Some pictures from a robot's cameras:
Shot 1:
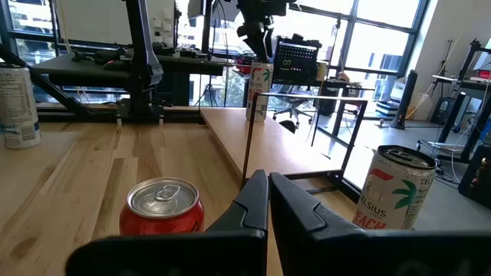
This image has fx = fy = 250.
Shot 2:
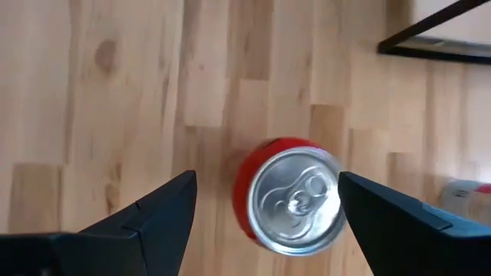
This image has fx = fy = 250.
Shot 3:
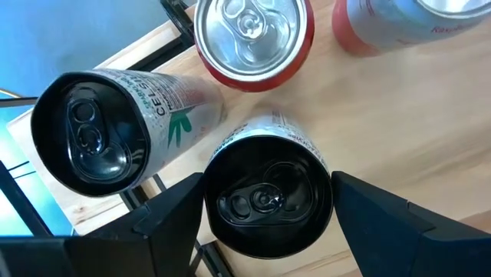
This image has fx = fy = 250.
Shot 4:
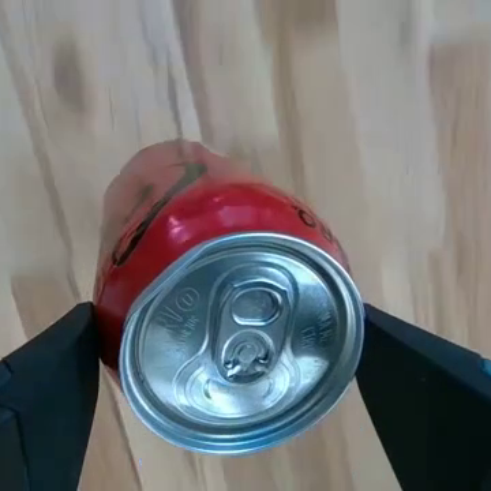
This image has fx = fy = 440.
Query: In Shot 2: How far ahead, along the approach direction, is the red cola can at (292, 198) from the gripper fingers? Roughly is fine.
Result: I'd say 1 centimeter.
